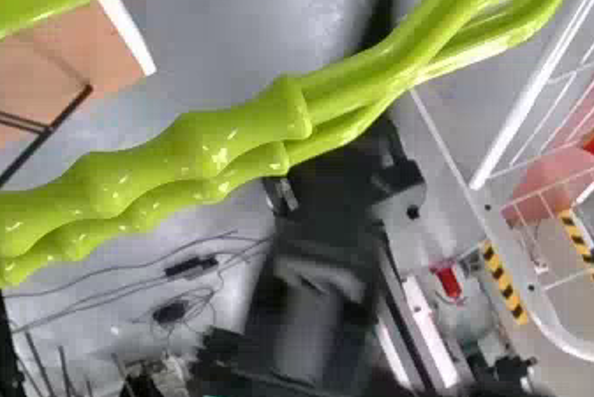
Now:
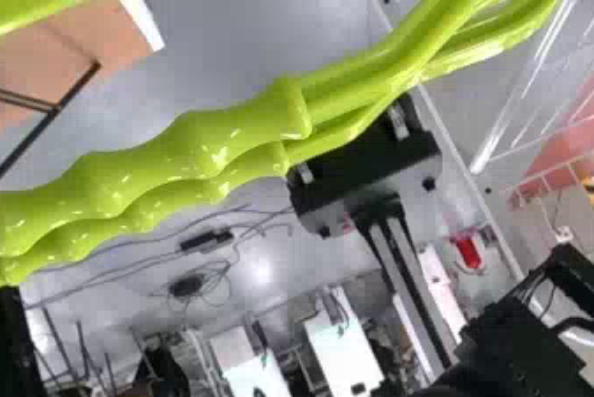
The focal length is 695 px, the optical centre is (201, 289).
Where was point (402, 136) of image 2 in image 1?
[387, 164]
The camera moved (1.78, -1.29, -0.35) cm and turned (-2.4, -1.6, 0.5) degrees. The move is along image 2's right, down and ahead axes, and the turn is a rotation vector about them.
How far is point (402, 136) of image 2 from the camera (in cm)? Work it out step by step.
In image 1: (387, 164)
Lens distortion: small
With the camera's turn undone = (387, 164) rotated by (2.4, 1.6, -0.5) degrees = (408, 131)
Disparity in x = 408 - 402 = 6 px, too small to triangulate
Depth ≈ 255.6 cm
